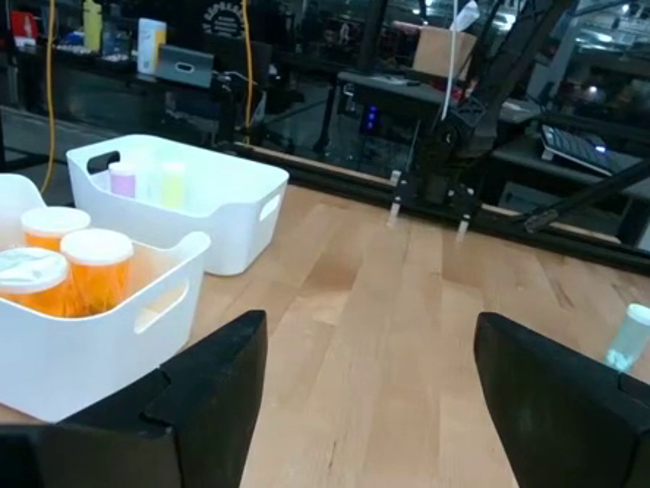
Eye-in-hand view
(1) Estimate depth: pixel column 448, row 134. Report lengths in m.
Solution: 0.684 m
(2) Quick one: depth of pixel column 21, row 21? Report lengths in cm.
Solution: 233.5 cm
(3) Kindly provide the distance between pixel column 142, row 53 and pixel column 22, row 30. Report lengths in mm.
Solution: 805 mm
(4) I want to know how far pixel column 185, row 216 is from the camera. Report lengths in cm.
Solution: 43.1 cm
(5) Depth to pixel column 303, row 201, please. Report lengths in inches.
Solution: 28.0 in
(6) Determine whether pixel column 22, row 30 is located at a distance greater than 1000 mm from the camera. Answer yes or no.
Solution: yes
